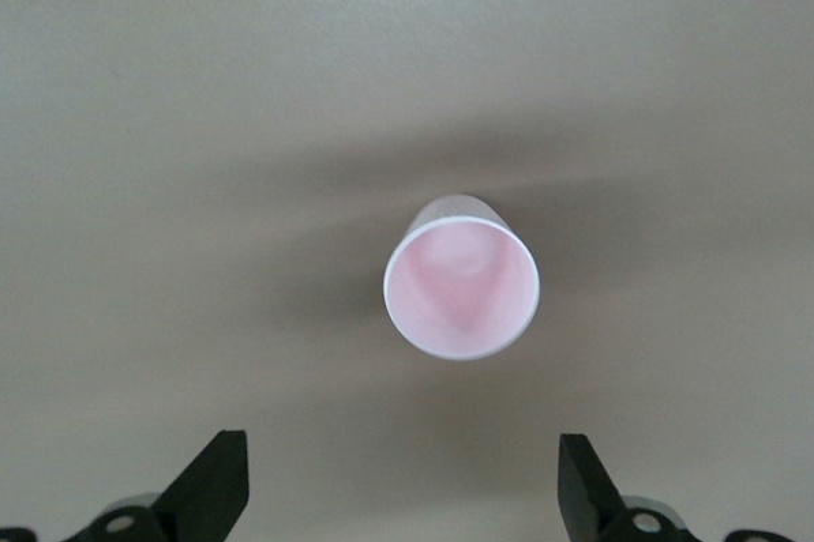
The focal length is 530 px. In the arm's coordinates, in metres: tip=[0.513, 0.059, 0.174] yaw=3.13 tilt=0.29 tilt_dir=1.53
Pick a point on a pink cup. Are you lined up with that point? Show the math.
Pink cup: pixel (460, 279)
Where the gripper would land: (424, 240)
Gap right in the image ≈ 0.021 m
Gap up in the image ≈ -0.027 m
Image right, in the arm's axes = (cos(yaw), sin(yaw)) = (cos(3.13), sin(3.13)) = (-1.000, 0.012)
Image up, in the arm's axes = (-sin(yaw), cos(yaw)) = (-0.012, -1.000)
Move = gap right × image right + gap up × image up = 0.021 × (-1.000, 0.012) + (-0.027) × (-0.012, -1.000) = (-0.021, 0.027) m
New position = tip + move = (0.513, 0.059) + (-0.021, 0.027) = (0.492, 0.086) m
Distance to move = √((-0.021)² + 0.027²) = 0.034 m
Lined up (within 0.02 m)? 0.034 ≥ 0.02, so no
